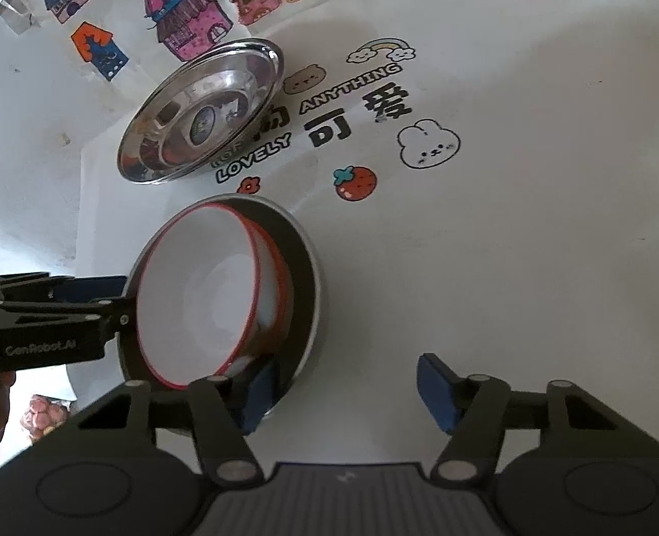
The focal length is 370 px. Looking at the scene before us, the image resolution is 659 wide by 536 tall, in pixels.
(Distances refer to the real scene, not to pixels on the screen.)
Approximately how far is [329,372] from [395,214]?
101mm

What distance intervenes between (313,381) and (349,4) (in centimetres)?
37.5

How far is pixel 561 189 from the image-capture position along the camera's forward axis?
0.631ft

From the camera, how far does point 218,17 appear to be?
0.337m

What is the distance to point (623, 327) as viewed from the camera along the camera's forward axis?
152 millimetres

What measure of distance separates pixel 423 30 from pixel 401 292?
0.245 meters

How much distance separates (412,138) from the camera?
0.791 ft

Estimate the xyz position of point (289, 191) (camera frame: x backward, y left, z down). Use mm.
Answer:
(-258, 28, -53)

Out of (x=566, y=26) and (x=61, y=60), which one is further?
(x=61, y=60)

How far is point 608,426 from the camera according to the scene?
0.197 ft

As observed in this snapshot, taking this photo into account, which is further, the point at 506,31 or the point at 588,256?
the point at 506,31

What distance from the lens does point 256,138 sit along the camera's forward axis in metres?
0.291

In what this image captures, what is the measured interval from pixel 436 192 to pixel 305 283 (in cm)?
11.3

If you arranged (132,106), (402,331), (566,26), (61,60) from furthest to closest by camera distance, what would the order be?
(132,106) > (61,60) > (566,26) > (402,331)

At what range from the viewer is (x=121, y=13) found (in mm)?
287

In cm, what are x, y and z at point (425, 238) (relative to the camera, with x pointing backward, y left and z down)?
(-21.2, -5.5, -1.7)

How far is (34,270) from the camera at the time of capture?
55.3 centimetres

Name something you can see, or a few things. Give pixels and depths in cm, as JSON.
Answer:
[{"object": "dark bowl", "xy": [305, 283], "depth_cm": 15.4}, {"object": "tablecloth", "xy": [546, 223], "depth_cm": 18.9}, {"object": "steel plate", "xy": [202, 116], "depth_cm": 31.6}, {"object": "white bowls", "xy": [191, 314], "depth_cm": 17.3}]
